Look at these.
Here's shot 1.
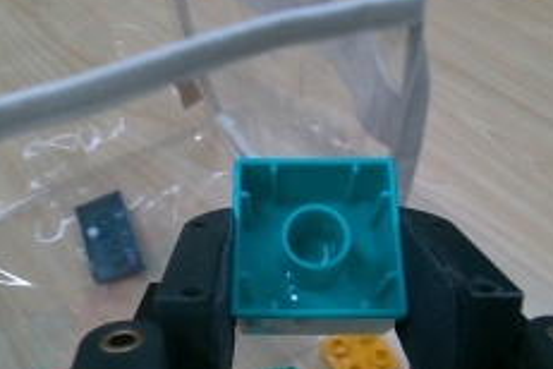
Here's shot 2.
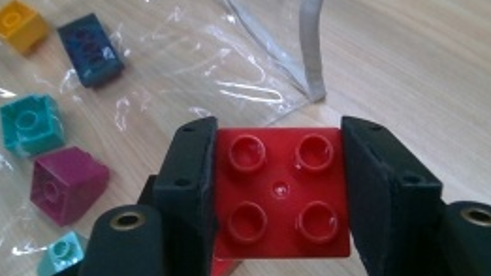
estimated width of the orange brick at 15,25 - 3.9 cm
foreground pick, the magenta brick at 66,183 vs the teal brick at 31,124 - the magenta brick
